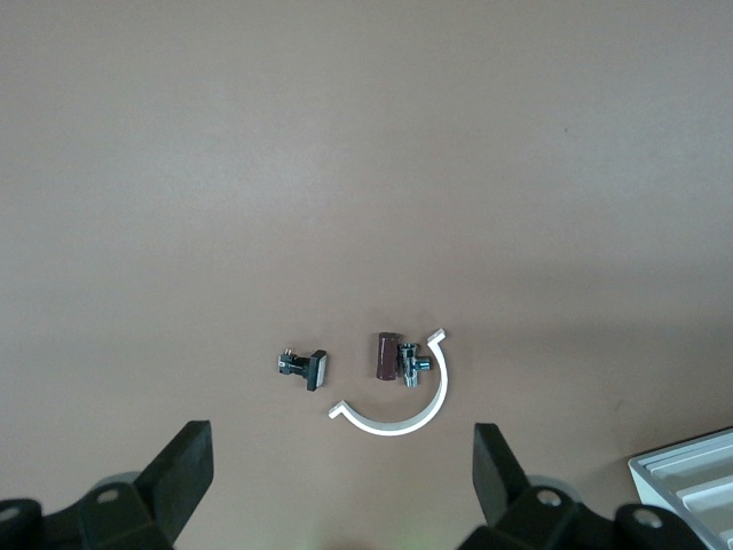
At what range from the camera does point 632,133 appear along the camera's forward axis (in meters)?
0.56

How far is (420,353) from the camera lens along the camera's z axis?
2.038 ft

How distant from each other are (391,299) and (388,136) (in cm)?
21.6

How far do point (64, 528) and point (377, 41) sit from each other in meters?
0.59

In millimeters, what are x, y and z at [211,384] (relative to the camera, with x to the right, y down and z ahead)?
(-232, 153, 647)

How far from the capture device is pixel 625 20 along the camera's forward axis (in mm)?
542

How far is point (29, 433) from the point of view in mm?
674

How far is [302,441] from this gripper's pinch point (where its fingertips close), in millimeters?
526

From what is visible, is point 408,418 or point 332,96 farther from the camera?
point 408,418

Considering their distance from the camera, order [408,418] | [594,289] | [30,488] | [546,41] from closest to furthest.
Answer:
[546,41]
[594,289]
[408,418]
[30,488]

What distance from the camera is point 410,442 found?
0.64 metres

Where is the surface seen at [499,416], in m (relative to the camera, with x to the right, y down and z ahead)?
(0.185, 0.194, 0.630)

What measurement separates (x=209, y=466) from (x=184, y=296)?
1.711 ft

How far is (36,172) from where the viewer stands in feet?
2.01

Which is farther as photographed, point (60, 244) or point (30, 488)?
point (30, 488)

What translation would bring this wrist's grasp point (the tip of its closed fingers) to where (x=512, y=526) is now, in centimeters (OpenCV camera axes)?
(4.0, -1.0, -7.1)

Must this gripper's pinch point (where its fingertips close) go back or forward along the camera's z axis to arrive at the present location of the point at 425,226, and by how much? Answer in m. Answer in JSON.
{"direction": "forward", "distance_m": 0.431}

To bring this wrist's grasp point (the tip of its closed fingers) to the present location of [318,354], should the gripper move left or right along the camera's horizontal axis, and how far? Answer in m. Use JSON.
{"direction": "left", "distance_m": 0.061}

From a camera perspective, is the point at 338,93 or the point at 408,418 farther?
the point at 408,418

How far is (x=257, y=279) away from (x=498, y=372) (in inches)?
14.26

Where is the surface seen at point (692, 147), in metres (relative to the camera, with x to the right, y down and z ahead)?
(0.412, -0.170, 0.562)

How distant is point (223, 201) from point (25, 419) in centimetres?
46.2

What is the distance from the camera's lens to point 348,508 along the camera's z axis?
2.179 feet

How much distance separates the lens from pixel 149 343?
642 mm

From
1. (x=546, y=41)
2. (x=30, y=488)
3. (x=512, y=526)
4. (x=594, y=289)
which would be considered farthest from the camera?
(x=30, y=488)

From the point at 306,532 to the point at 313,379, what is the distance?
0.26 meters

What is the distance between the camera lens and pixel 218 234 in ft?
2.01
